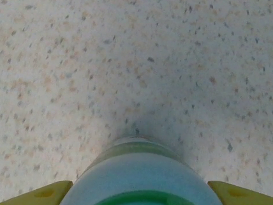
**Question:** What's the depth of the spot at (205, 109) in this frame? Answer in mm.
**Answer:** Roughly 152 mm

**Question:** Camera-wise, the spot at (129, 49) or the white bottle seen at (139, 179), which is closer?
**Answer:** The white bottle seen at (139, 179)

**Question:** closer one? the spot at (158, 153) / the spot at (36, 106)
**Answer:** The spot at (158, 153)

